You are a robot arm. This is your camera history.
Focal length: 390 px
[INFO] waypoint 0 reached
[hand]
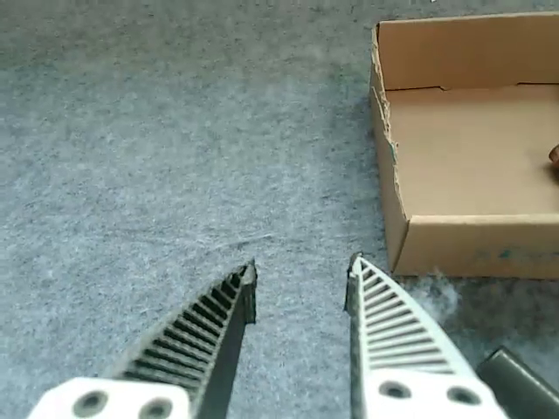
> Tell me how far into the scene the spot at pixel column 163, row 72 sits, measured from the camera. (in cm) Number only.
33.8
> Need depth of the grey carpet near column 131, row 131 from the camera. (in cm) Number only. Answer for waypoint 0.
29.8
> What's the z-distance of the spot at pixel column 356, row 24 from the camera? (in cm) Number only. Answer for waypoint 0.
33.6
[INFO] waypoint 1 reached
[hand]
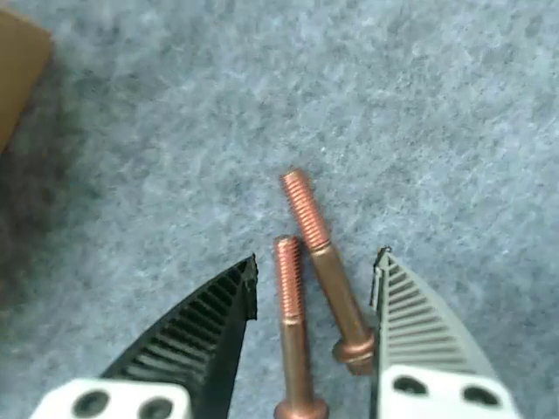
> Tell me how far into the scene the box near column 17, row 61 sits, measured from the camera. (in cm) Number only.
12.4
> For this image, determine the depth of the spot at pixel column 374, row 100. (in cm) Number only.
13.3
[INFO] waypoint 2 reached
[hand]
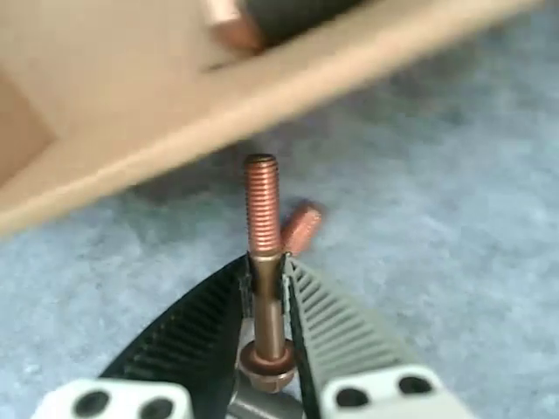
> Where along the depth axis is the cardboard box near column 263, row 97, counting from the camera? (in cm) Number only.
6.5
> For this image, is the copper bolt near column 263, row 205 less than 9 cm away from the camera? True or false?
False
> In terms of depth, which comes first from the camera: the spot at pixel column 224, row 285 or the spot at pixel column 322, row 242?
spot at pixel column 224, row 285
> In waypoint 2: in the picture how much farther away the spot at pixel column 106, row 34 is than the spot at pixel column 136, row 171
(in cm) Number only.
3.6
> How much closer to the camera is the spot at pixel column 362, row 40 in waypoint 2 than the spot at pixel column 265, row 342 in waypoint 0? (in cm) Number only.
13.1
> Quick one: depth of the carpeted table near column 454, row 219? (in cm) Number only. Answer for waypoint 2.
13.2
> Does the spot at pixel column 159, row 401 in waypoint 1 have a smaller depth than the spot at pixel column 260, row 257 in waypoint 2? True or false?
True
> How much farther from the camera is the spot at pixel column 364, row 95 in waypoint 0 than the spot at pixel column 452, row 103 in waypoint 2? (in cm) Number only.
17.4
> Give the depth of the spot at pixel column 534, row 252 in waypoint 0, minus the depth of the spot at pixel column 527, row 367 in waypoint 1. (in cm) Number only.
2.5
